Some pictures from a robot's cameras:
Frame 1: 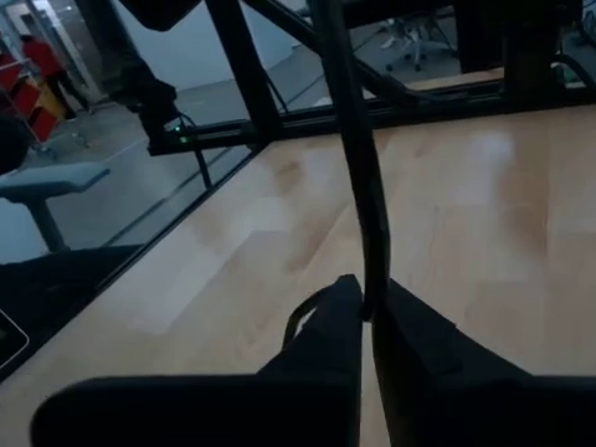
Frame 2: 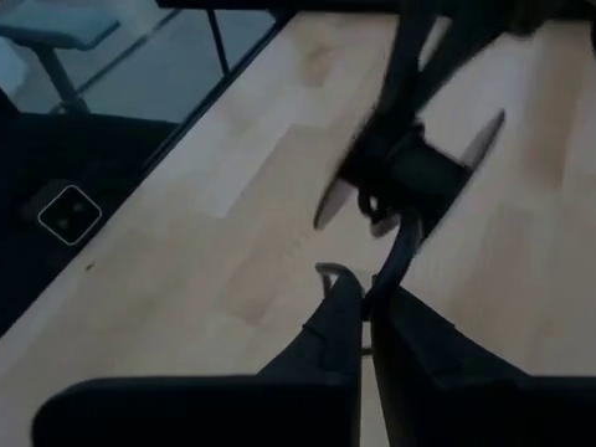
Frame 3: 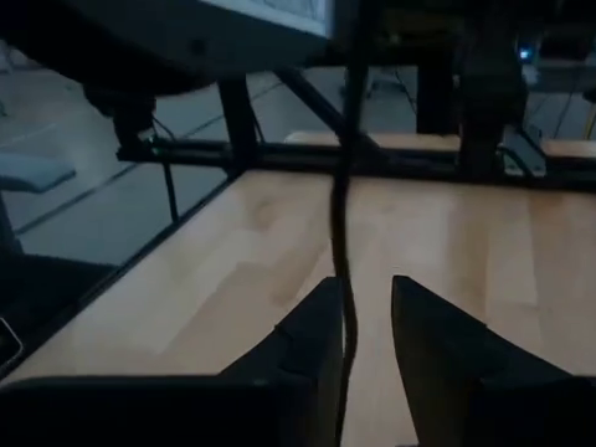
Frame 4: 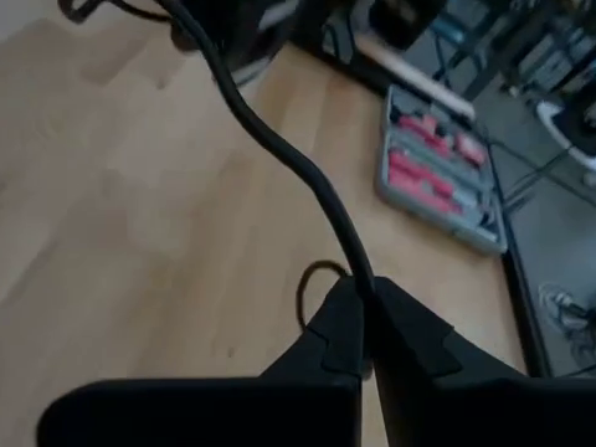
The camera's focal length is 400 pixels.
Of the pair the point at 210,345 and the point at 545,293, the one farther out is the point at 545,293.
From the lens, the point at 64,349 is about 25.4 cm away.
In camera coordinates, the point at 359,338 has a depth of 7.0 cm.
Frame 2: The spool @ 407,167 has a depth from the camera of 13.5 cm.
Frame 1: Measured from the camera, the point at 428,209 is 33.5 cm away.
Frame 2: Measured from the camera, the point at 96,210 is 38.9 cm away.
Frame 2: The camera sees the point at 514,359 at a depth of 23.4 cm.
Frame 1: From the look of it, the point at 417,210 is 33.9 cm from the camera.
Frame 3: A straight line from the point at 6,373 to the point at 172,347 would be 13.6 cm long.
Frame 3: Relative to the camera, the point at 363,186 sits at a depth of 56.7 cm.
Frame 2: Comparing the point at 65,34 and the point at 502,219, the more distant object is the point at 65,34.
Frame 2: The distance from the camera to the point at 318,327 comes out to 7.5 cm.
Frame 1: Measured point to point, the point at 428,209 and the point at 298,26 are 31.0 cm apart.
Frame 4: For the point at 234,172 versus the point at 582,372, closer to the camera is the point at 234,172.
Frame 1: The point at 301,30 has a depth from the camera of 50.7 cm.
